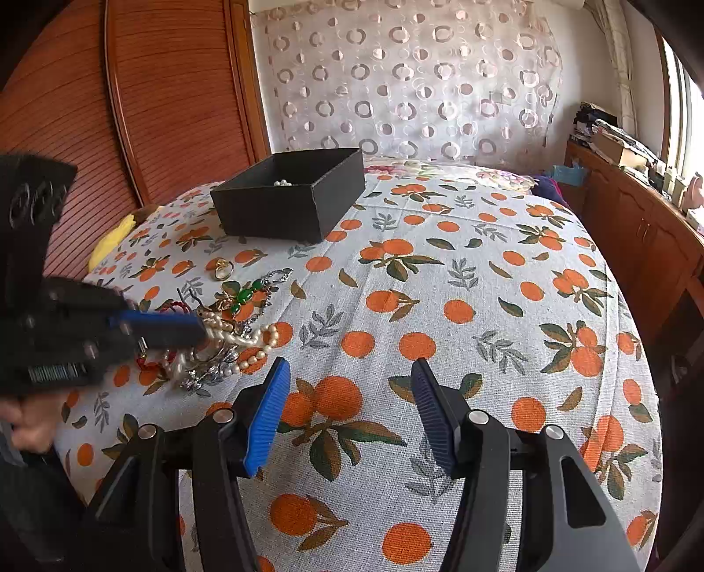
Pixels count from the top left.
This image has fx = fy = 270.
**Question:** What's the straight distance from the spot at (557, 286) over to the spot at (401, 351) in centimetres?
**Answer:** I'd say 14.5 centimetres.

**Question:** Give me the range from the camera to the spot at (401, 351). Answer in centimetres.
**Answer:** The depth is 15.1 centimetres.

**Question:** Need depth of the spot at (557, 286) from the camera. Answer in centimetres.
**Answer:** I'd say 17.2 centimetres.

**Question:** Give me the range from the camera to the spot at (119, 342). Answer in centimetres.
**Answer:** The camera is 9.1 centimetres from the spot at (119, 342).

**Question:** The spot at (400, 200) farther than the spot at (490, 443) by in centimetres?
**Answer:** Around 23.3 centimetres, I think.

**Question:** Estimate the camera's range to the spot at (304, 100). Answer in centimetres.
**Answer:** Around 177.5 centimetres.

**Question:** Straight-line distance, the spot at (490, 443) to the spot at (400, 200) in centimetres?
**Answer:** Roughly 27.9 centimetres in a straight line.

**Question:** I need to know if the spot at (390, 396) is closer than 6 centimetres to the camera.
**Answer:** Nope.

